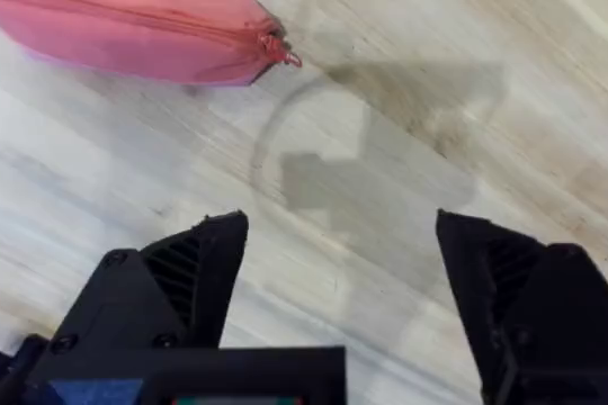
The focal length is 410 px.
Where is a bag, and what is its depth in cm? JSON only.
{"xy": [182, 41], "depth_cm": 31.0}
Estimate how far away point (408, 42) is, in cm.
39.5
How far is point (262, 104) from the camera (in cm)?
40.4
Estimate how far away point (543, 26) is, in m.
0.40
